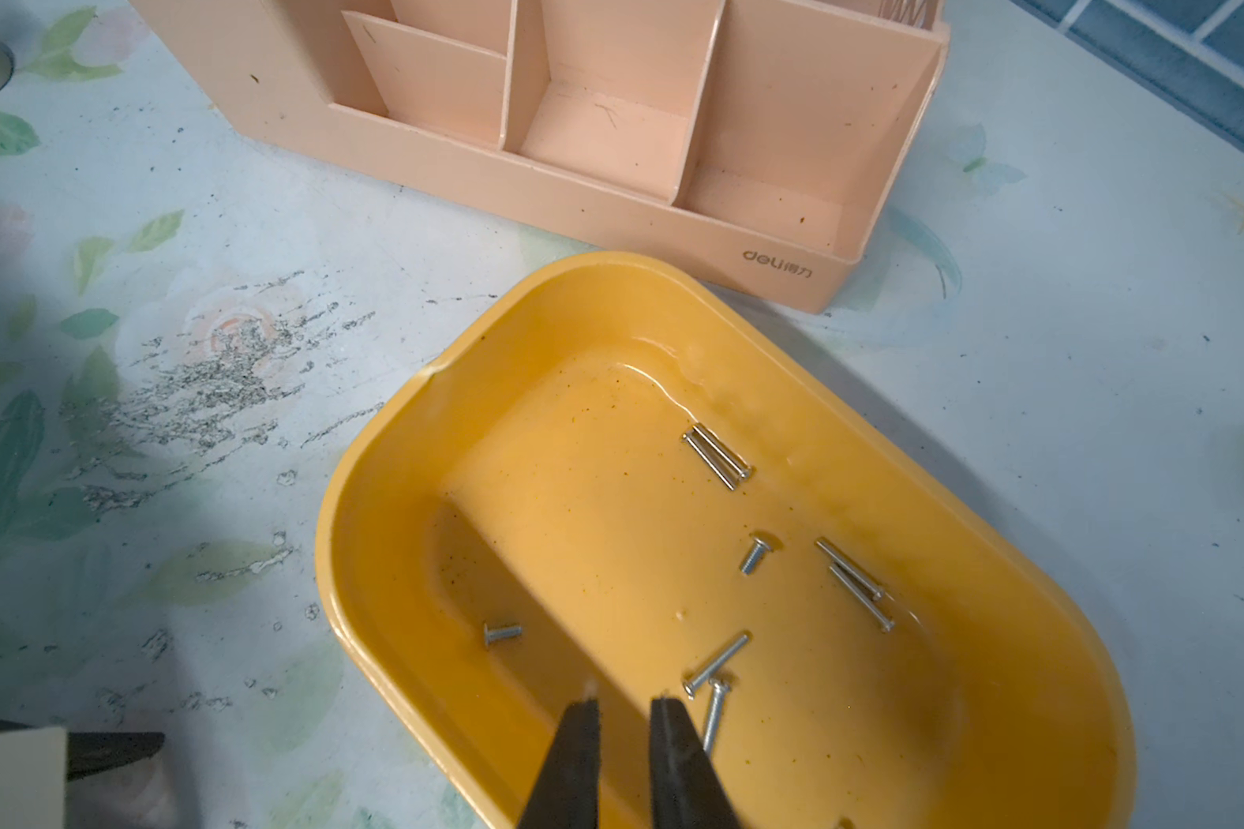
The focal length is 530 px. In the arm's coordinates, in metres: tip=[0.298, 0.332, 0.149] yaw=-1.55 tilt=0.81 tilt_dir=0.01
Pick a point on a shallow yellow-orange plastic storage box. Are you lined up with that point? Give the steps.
Shallow yellow-orange plastic storage box: pixel (897, 485)
Where the gripper would land if lowered vertically: (609, 665)
Offset right in the picture ≈ 0.102 m
Offset up in the picture ≈ 0.059 m
Picture right, in the arm's axes = (cos(yaw), sin(yaw)) = (cos(-1.55), sin(-1.55)) = (0.021, -1.000)
Picture up, in the arm's axes = (-sin(yaw), cos(yaw)) = (1.000, 0.021)
Move = offset right × picture right + offset up × picture up = 0.102 × (0.021, -1.000) + 0.059 × (1.000, 0.021) = (0.061, -0.101) m
Target = tip + move = (0.298, 0.332) + (0.061, -0.101) = (0.359, 0.231) m
Length of the move = √(0.061² + (-0.101)²) = 0.118 m
Lined up (within 0.02 m)? 0.118 ≥ 0.02, so no
